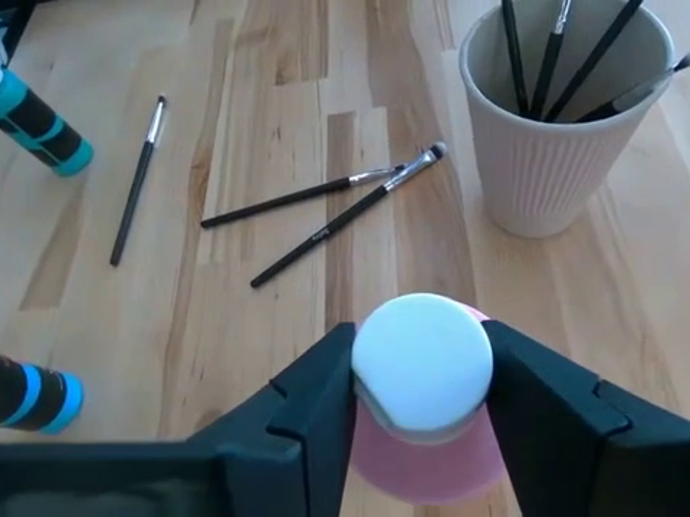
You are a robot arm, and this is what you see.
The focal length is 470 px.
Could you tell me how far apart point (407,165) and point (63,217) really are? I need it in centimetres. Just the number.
25.6
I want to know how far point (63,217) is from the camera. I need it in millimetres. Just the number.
359
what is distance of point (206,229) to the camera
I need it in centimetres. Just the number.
32.3
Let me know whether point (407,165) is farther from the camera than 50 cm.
Nope
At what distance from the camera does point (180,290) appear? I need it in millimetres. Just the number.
306
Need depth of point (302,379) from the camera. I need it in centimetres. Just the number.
7.4
